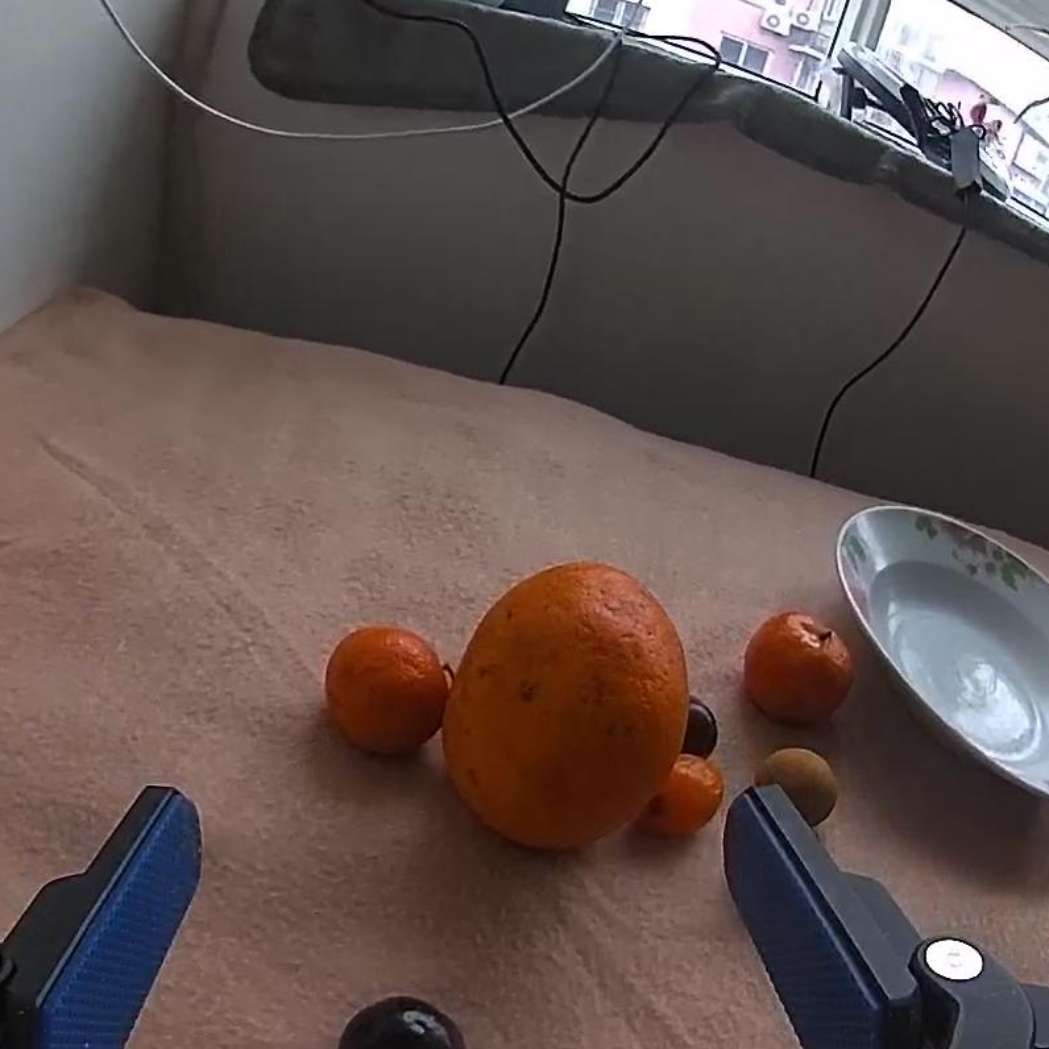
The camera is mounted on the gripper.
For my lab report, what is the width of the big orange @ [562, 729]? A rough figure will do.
I'd say 59 mm.
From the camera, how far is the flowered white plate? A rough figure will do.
The flowered white plate sits about 332 mm away.
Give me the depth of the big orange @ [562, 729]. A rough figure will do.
Its depth is about 184 mm.
